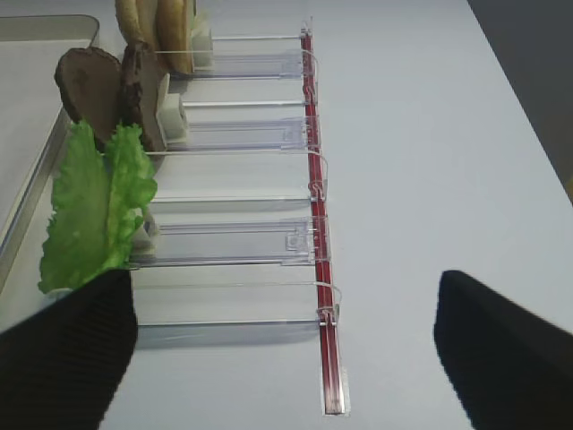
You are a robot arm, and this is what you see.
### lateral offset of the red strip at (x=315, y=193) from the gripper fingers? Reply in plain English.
About 2.3 cm right, I think.

